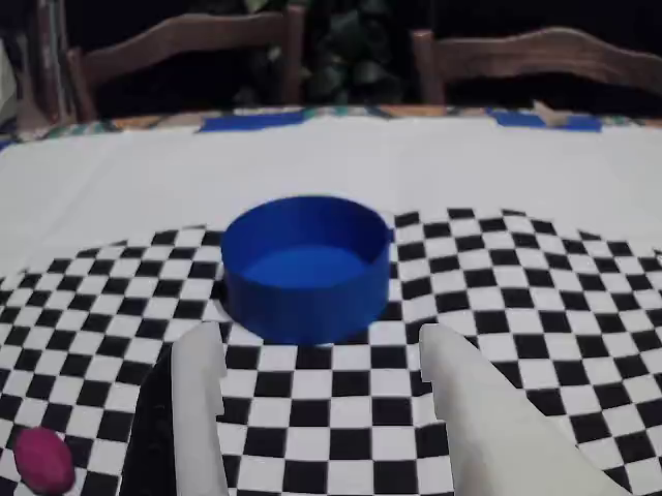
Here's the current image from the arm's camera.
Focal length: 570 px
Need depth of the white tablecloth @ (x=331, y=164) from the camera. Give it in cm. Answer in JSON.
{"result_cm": 49.4}

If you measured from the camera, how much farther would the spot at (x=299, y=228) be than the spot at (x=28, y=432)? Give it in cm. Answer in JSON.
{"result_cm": 18.0}

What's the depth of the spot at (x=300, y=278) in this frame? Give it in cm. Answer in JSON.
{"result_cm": 36.3}

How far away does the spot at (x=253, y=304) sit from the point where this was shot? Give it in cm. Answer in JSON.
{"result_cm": 30.2}

